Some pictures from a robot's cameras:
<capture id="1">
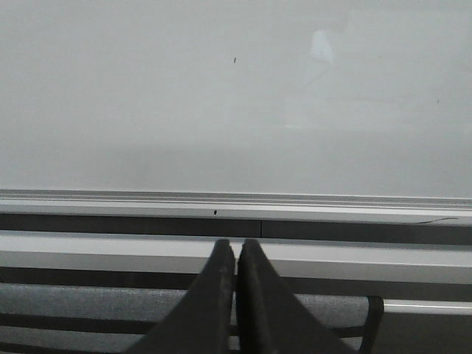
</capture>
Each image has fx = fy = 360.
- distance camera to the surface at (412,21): 22.6 cm
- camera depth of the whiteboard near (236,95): 25.2 cm
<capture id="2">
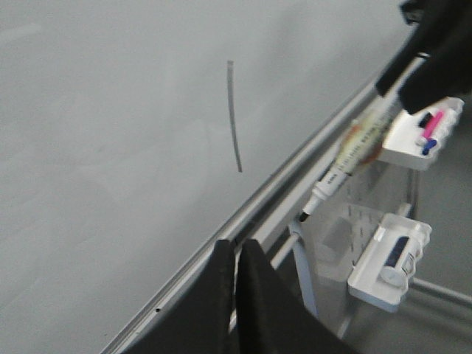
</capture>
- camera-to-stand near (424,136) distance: 57.6 cm
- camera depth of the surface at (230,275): 8.8 cm
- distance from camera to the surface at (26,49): 15.8 cm
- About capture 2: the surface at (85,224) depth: 20.2 cm
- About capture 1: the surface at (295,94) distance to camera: 25.0 cm
